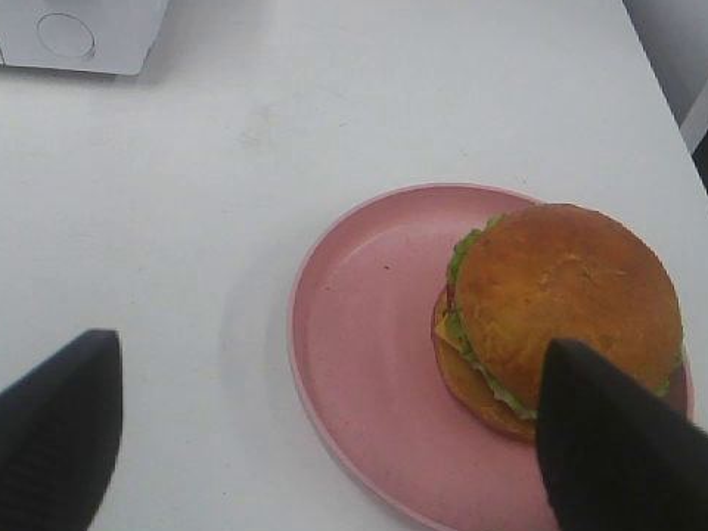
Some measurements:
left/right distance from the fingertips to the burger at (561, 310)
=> 3.8 inches to the right
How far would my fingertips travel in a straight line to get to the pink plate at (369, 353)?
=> roughly 10.7 inches
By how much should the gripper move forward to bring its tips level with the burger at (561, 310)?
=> roughly 6.6 inches
